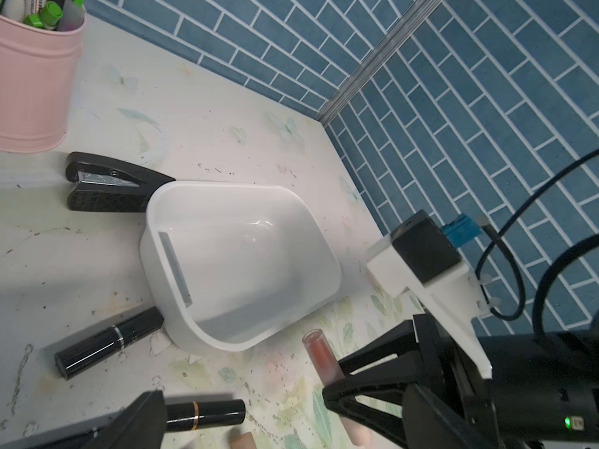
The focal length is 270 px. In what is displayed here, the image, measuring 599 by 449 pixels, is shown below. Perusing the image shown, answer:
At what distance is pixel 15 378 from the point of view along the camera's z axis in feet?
0.544

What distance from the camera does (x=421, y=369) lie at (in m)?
0.177

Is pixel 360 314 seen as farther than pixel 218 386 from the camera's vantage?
Yes

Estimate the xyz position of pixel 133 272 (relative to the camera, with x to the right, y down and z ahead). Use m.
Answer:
(-0.161, 0.044, 0.253)

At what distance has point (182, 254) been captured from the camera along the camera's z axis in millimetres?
296

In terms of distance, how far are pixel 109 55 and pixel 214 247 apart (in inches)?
11.81

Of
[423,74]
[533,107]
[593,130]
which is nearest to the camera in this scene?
[593,130]

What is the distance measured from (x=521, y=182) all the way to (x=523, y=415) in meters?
0.602

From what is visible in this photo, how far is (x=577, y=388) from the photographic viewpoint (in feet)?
0.489

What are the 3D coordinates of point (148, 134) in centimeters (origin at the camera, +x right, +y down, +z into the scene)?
(-19.9, -11.0, 35.3)

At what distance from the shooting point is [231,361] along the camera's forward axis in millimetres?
275

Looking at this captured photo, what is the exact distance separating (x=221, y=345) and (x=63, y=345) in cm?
11.8

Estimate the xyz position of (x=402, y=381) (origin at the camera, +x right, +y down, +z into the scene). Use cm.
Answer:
(6.6, 9.6, 17.7)

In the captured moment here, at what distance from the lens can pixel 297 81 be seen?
2.407 feet

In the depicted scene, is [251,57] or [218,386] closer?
[218,386]

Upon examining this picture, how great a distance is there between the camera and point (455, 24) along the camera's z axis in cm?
68.3

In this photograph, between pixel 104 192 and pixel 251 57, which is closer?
pixel 104 192

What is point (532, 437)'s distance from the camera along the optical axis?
0.148 meters

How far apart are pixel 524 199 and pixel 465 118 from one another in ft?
0.691

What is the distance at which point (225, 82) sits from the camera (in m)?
0.565

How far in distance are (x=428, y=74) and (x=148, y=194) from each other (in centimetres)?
72.3

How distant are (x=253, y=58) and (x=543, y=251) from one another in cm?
72.1

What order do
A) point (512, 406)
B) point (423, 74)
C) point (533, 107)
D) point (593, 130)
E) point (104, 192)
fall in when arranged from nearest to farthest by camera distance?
point (512, 406) → point (104, 192) → point (593, 130) → point (533, 107) → point (423, 74)
